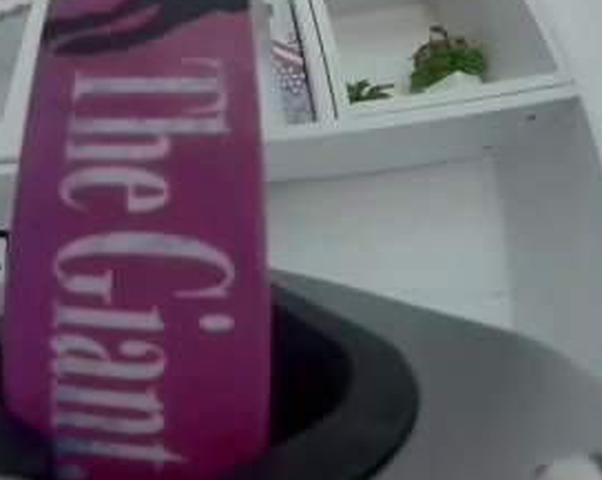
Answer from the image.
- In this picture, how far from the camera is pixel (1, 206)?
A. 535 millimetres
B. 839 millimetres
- A.
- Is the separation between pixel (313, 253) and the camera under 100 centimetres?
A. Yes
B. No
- A.
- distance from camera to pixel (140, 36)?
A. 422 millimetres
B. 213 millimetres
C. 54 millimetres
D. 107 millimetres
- C.
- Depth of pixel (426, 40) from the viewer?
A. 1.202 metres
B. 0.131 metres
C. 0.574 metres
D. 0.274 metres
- C.
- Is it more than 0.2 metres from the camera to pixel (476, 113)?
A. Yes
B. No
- A.
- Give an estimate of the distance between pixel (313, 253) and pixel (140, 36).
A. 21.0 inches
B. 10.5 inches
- A.
